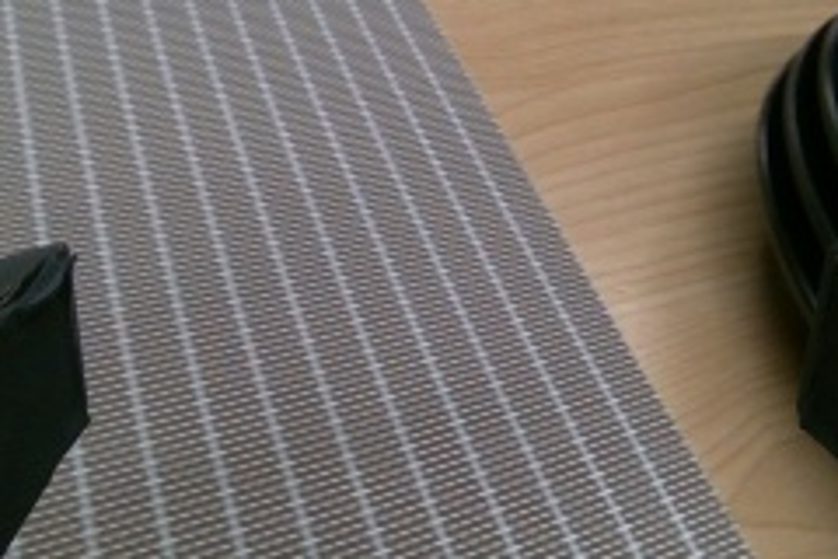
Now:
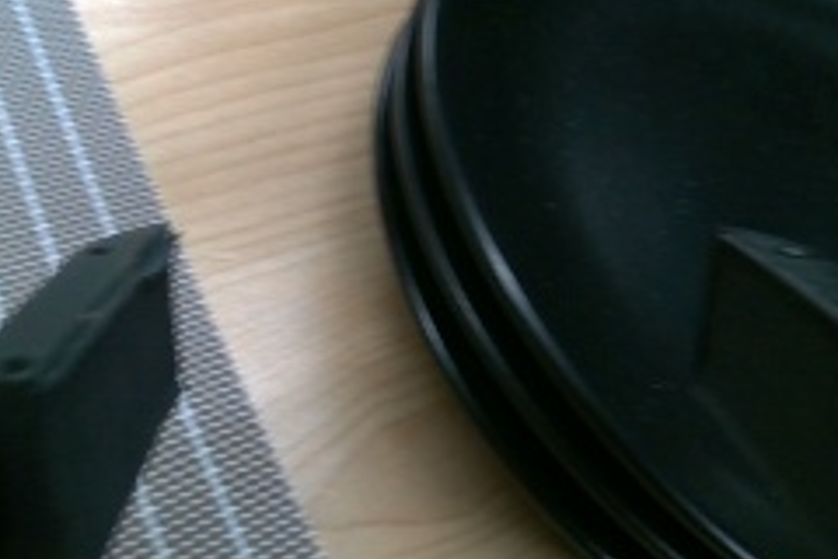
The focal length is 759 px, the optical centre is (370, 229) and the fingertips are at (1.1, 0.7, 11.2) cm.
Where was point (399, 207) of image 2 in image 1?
[797, 245]
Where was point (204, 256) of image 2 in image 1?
[607, 287]
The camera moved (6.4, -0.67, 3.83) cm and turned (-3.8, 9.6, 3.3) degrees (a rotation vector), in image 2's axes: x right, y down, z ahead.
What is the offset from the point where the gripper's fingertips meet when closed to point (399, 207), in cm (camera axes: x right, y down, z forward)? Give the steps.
Match in image 1: (797, 245)
Lens distortion: small
With the camera's turn undone = (797, 245) rotated by (3.8, -9.6, -3.3) degrees = (642, 176)
Disparity in x = 642 - 399 = 243 px
Pixels from centre = 642 - 370 = 272 px
Depth = (focal length × move right - pixels from centre × move ahead) / disparity = (759 × 6.4 - 272 × 3.83) / 243 = (4857.6 - 1041.76) / 243 = 3815.84 / 243 = 15.7 cm
Right of the camera = (x - centre x) × depth / focal length = (399 - 370) × 15.7 / 759 = 0.6 cm
Down from the camera = (y - centre y) × depth / focal length = (207 - 229) × 15.7 / 759 = -0.5 cm
Offset = (right, down, depth) - fingertips = (0.6, -0.5, 15.7) - (1.1, 0.7, 11.2) = (-0.5, -1.2, 4.5) cm
Is that point where the fingertips would close? no
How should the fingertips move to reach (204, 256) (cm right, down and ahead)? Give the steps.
Match in image 1: (607, 287)
Lens distortion: small
With the camera's turn undone = (607, 287) rotated by (3.8, -9.6, -3.3) degrees = (474, 226)
Disparity in x = 474 - 204 = 270 px
Pixels from centre = 474 - 370 = 104 px
Depth = (focal length × move right - pixels from centre × move ahead) / disparity = (759 × 6.4 - 104 × 3.83) / 270 = (4857.6 - 398.32) / 270 = 4459.28 / 270 = 16.5 cm
Right of the camera = (x - centre x) × depth / focal length = (204 - 370) × 16.5 / 759 = -3.6 cm
Down from the camera = (y - centre y) × depth / focal length = (256 - 229) × 16.5 / 759 = 0.6 cm
Offset = (right, down, depth) - fingertips = (-3.6, 0.6, 16.5) - (1.1, 0.7, 11.2) = (-4.7, -0.1, 5.3) cm
Is that point where the fingertips would close? no
